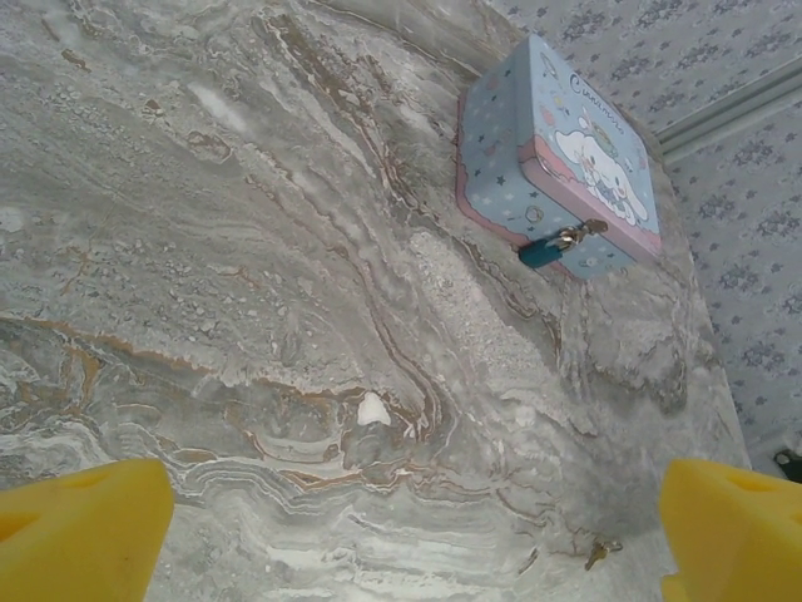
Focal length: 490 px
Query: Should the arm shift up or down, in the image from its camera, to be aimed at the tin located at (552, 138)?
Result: up
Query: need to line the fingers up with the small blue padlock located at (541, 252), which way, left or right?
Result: right
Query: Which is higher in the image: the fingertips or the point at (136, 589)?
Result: the fingertips
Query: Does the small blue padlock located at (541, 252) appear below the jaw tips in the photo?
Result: no
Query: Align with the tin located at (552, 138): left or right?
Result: right
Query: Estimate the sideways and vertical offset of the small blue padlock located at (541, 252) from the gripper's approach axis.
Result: 0.103 m right and 0.062 m down
